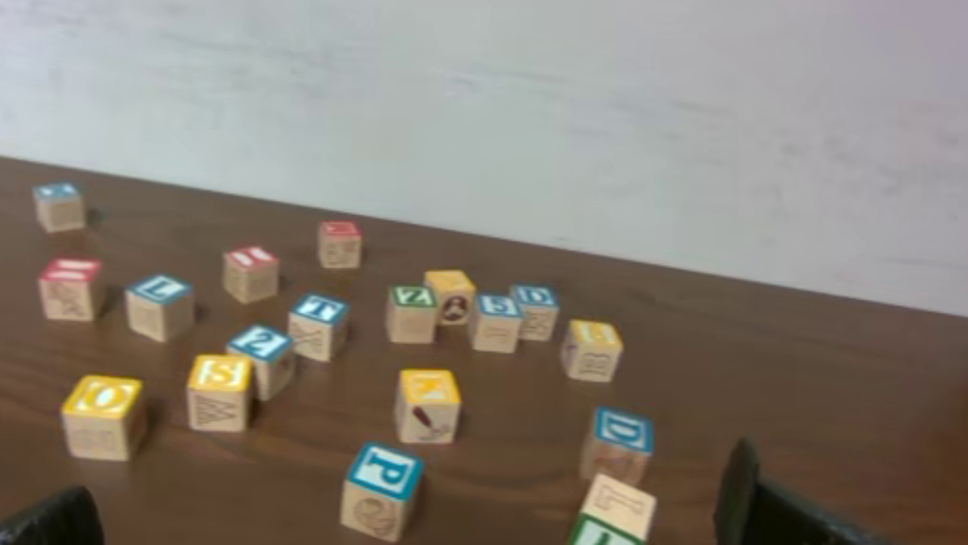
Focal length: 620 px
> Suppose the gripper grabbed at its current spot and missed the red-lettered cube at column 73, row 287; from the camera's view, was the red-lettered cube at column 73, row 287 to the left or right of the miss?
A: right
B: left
B
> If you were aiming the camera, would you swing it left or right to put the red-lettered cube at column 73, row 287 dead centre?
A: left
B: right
A
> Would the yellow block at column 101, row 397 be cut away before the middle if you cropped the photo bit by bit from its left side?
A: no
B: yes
B
